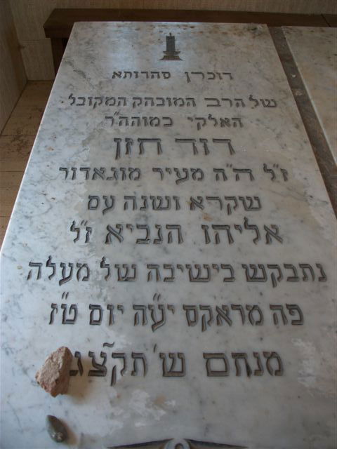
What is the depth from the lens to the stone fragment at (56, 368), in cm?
80.9
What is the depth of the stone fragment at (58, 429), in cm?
75.4
